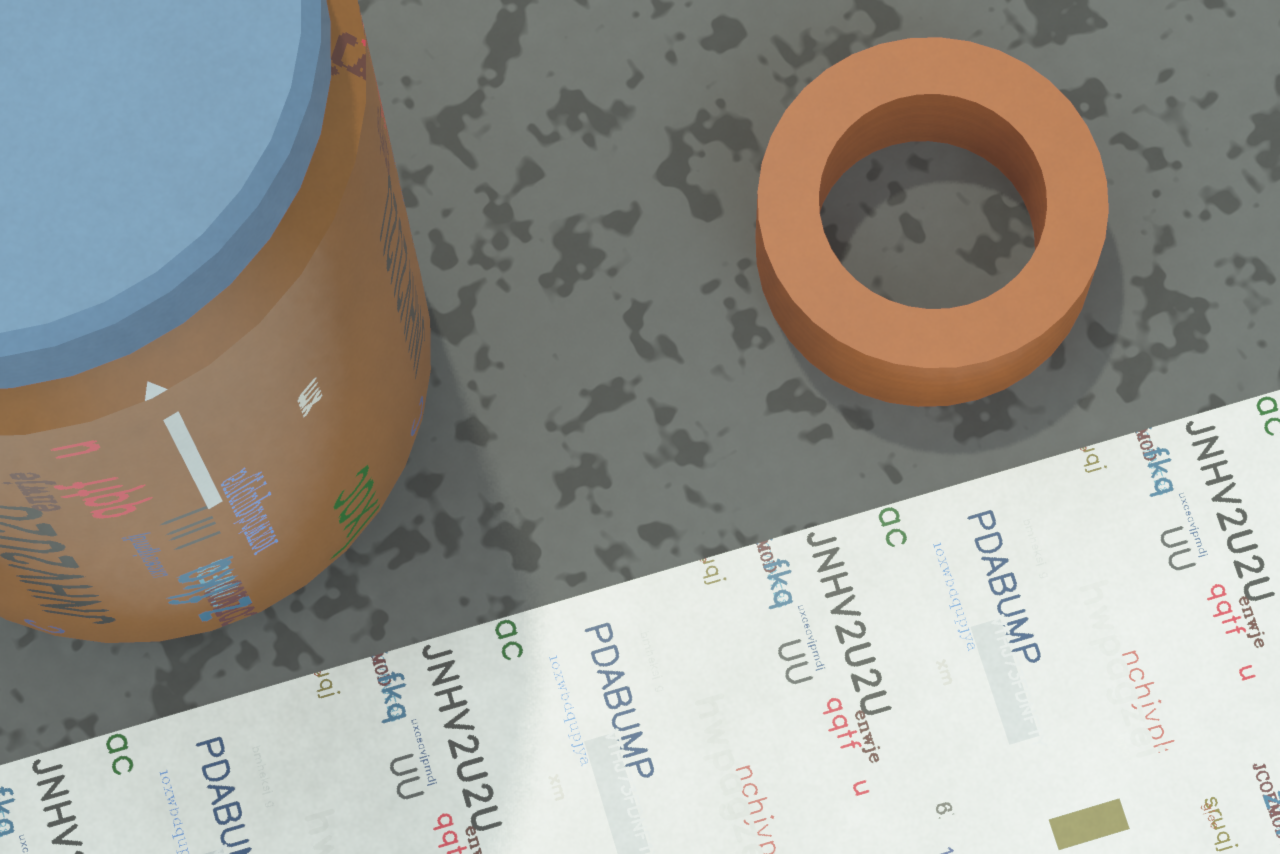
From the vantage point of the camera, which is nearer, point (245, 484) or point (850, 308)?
point (245, 484)

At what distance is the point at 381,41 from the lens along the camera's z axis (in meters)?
0.54

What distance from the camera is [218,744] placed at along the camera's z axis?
50.5 centimetres

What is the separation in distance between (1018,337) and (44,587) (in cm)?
13.7

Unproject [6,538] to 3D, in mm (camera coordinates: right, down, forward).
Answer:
(-79, 14, 449)

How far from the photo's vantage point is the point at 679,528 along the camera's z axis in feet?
1.68

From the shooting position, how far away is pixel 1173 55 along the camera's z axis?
0.53 m

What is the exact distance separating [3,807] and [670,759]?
93 millimetres

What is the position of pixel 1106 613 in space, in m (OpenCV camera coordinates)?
(0.066, 0.026, 0.509)

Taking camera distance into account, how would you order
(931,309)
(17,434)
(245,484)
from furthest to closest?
(931,309) → (245,484) → (17,434)

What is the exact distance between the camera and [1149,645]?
1.665ft

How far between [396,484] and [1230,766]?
124 mm

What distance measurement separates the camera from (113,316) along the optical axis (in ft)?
1.27

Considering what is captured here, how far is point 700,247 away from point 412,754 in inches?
3.34

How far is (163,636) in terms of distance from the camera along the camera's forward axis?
502 mm

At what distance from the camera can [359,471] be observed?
0.48 m

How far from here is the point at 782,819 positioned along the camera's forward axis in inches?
19.74

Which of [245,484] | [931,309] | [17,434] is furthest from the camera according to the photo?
[931,309]

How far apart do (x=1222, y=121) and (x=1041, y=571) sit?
2.89 inches

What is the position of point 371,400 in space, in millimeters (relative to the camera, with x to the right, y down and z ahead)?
(-35, -3, 471)

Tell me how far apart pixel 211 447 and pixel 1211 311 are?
0.16 m

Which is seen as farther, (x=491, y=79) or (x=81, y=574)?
(x=491, y=79)
